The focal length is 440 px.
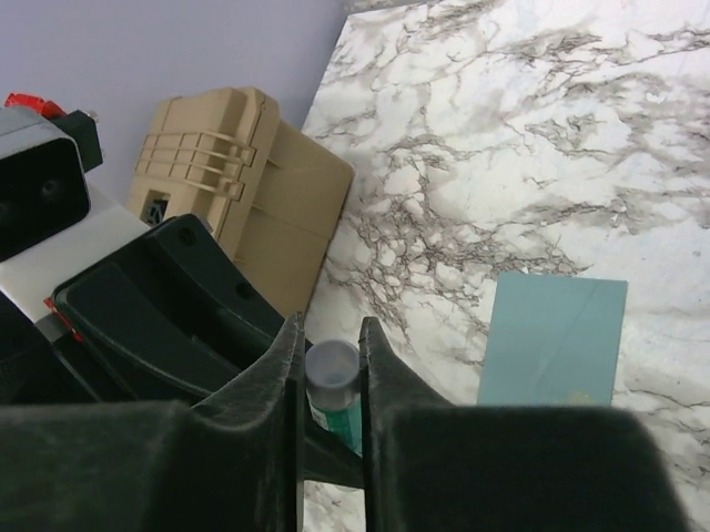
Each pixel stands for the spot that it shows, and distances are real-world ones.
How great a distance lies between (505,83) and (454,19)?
14.5cm

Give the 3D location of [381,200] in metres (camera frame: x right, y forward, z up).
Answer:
(0.029, 0.563, 0.089)

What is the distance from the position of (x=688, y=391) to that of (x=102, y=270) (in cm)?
37.1

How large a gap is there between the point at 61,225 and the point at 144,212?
1.294 ft

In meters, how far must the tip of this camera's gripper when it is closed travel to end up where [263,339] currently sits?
0.04

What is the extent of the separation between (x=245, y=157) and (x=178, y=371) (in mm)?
350

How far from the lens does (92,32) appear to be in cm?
55.7

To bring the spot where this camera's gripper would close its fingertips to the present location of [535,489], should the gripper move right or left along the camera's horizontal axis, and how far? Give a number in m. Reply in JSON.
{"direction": "right", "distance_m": 0.018}

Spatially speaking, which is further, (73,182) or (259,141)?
(259,141)

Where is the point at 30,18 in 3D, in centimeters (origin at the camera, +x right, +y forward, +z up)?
(-39.3, 51.6, 30.1)

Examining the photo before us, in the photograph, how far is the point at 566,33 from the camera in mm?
438

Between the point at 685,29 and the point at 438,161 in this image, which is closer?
the point at 685,29

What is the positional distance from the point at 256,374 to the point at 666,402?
0.34 metres

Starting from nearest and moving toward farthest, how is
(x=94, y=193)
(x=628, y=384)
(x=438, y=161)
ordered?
(x=94, y=193) < (x=628, y=384) < (x=438, y=161)

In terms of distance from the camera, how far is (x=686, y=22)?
0.36m

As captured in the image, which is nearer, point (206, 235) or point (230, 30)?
point (206, 235)

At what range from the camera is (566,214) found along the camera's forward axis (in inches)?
15.56

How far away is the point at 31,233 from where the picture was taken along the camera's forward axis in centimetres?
15.9

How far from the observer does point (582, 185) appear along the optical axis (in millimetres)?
391

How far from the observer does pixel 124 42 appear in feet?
1.91

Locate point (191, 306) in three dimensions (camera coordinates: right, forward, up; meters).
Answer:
(-0.069, 0.178, -0.015)

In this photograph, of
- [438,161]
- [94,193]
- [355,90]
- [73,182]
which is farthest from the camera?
[355,90]

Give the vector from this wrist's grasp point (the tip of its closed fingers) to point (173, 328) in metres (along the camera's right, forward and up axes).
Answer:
(-0.062, 0.009, -0.002)

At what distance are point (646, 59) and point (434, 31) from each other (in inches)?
10.89

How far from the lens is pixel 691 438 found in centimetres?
29.9

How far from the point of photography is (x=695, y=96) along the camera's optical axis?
347 millimetres

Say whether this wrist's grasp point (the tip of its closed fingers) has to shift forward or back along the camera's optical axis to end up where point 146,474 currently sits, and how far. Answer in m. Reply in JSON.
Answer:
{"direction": "back", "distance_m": 0.115}
